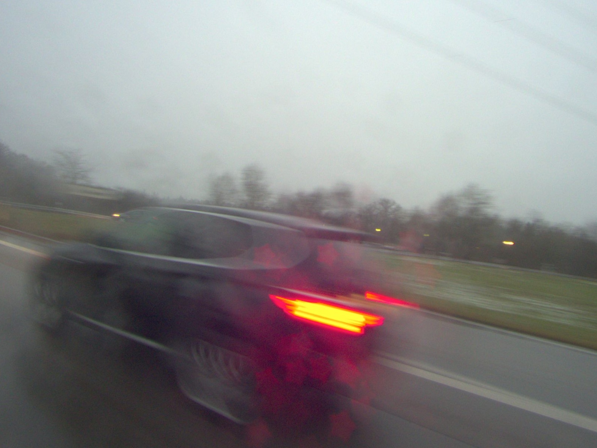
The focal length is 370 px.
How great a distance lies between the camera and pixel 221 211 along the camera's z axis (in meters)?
53.7

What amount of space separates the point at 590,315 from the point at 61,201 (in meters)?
29.4

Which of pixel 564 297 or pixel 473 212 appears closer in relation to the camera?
pixel 564 297

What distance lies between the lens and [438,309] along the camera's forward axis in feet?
33.8

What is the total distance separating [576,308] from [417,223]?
132ft

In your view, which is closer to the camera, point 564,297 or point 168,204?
point 168,204

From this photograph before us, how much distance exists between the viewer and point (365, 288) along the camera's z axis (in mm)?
2296

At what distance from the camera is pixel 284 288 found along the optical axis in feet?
8.44

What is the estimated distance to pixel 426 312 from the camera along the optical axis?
10169mm

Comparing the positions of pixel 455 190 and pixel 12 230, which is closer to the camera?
pixel 12 230

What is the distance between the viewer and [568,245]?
53998 mm

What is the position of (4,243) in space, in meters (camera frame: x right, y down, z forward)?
(-9.15, 0.59, 11.86)

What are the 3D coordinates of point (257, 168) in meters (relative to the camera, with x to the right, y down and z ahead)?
(-5.96, -7.85, 54.69)

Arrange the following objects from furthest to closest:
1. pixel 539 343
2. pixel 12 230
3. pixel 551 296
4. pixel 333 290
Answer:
pixel 551 296
pixel 12 230
pixel 539 343
pixel 333 290

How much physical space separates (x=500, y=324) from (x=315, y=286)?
8.50 metres

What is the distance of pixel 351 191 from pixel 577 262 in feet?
125

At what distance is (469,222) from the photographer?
5447cm

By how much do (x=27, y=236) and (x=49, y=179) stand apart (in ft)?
6.88

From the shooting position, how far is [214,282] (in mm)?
3062

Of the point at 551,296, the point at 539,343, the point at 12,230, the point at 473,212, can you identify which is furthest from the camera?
the point at 473,212

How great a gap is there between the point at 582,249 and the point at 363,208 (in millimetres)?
32383

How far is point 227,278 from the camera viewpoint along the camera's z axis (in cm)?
267

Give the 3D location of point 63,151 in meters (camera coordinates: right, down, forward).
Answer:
(-8.59, -2.57, 13.97)
